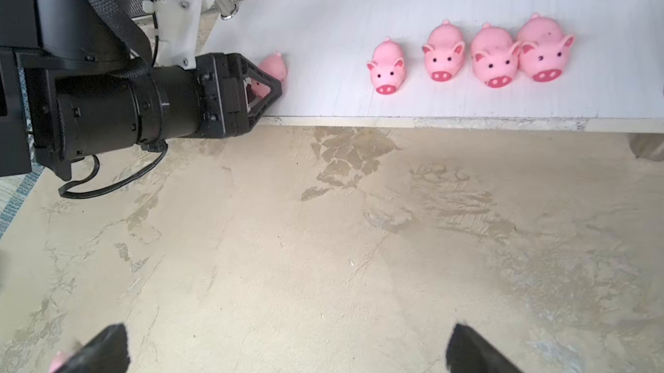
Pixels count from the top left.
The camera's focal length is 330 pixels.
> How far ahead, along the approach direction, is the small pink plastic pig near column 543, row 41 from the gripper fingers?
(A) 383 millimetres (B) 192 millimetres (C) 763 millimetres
(B)
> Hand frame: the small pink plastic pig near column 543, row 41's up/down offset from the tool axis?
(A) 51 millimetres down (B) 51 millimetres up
(B)
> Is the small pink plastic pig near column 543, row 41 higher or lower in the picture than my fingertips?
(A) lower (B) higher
(B)
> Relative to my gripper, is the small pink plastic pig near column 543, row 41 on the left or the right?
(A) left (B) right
(B)
